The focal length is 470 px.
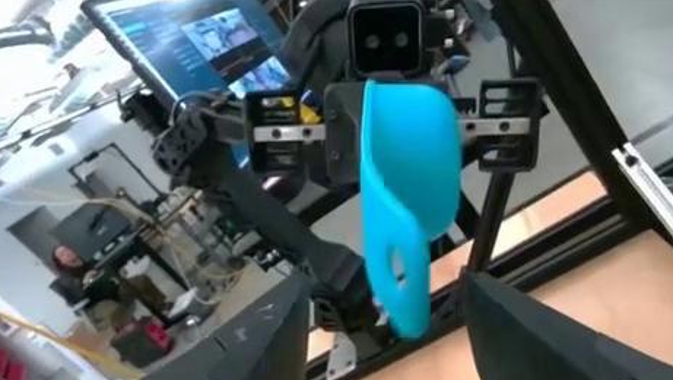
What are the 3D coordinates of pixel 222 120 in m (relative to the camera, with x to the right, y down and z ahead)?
(-0.124, -0.075, 0.524)

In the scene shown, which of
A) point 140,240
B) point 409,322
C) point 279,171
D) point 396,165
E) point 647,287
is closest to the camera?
point 409,322

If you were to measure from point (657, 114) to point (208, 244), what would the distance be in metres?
3.690

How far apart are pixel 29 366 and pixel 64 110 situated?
249.7 cm

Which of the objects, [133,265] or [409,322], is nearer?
[409,322]

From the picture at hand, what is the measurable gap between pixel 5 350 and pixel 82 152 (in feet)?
6.658

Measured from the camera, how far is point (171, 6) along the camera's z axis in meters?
1.064

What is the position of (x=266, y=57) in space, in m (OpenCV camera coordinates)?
(-0.188, -0.353, 1.298)

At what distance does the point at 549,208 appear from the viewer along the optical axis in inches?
26.10

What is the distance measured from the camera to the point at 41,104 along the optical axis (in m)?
4.518

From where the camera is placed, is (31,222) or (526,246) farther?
(31,222)

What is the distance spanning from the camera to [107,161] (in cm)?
467.8

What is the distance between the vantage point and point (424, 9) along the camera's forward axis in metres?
0.299

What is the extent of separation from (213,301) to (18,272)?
1.840m

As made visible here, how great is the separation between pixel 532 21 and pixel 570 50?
46 millimetres

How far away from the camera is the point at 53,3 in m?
4.041

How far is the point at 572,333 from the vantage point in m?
0.074

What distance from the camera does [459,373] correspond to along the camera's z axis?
0.529 m

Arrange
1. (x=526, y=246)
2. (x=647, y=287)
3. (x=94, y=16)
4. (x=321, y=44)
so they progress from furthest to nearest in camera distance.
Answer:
1. (x=94, y=16)
2. (x=526, y=246)
3. (x=647, y=287)
4. (x=321, y=44)

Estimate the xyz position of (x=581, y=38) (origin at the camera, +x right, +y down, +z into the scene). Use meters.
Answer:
(1.849, -1.136, 3.603)

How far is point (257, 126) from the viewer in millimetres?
323

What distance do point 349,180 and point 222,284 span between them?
14.008 feet
